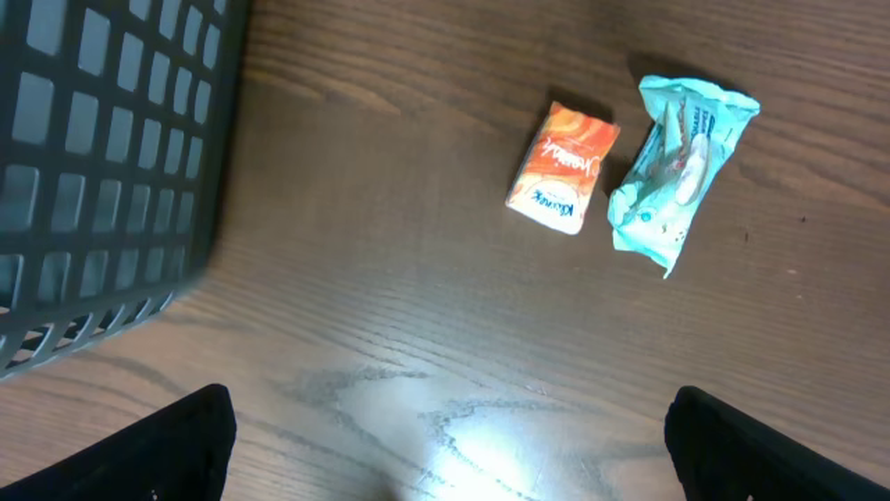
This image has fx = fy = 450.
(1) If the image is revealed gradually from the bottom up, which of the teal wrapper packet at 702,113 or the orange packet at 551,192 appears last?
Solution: The teal wrapper packet.
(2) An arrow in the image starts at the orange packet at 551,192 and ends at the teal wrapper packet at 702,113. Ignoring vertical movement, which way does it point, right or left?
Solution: Right.
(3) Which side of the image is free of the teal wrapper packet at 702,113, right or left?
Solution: Left.
